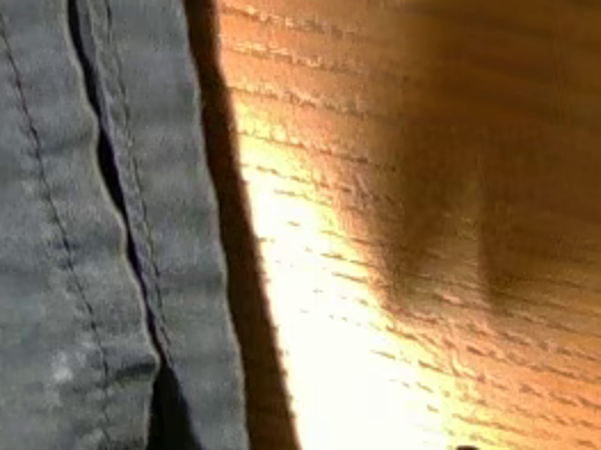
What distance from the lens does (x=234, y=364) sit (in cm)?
11.7

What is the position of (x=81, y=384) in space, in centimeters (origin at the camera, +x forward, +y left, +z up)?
(12.0, 3.4, -2.5)

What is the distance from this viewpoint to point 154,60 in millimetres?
106

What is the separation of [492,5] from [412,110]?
19 mm

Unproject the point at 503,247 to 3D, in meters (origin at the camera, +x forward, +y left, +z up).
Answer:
(0.112, -0.032, -0.004)

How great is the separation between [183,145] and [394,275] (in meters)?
0.037

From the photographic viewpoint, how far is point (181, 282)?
0.114 m

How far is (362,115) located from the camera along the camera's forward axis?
0.110m

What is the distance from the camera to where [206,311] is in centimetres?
11.5

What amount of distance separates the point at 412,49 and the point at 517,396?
5.8 centimetres

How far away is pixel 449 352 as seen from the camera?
0.118m

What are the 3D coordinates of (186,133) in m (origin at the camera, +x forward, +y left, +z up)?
(0.108, 0.016, 0.013)

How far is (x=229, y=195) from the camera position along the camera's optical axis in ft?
0.383

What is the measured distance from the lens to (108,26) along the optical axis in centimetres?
10.5

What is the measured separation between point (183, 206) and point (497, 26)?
0.052 metres

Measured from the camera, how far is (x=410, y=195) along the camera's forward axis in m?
0.112

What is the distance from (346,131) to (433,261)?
0.024m
